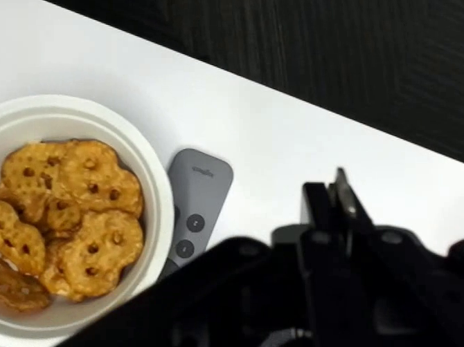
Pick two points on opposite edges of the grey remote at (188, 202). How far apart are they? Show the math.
True size ≈ 7.9 cm
Opposite edges: (167, 256), (208, 154)
Apparent size = √((208 − 167)² + (256 − 154)²) = 110 px
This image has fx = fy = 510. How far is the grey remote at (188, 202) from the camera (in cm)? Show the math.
Distance from the camera = focal length × true size / apparent size = 510 × 7.9 / 110 = 36.6 cm
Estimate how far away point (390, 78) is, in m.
1.196
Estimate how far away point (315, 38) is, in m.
1.201
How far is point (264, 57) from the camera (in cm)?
118.6
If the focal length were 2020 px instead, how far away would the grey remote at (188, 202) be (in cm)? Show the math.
Distance from the camera = focal length × true size / apparent size = 2020 × 7.9 / 110 = 145.1 cm
